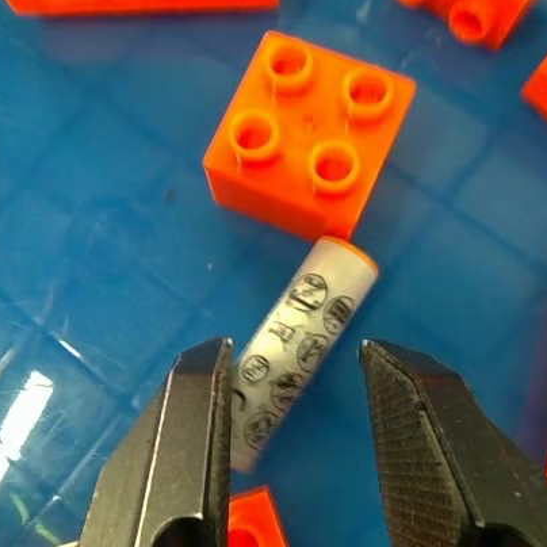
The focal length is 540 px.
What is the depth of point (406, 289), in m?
0.120
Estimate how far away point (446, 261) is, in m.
0.121
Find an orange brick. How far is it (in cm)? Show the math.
Position in the image: (302, 142)
Edge pixels: (267, 222), (341, 56)
Apparent span = √((341 - 267)² + (222 - 56)²) = 182 px
Physical span ≈ 3.7 cm
Depth = focal length × physical span / apparent span = 540 × 3.7 / 182 = 11.0 cm
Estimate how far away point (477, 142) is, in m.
0.124
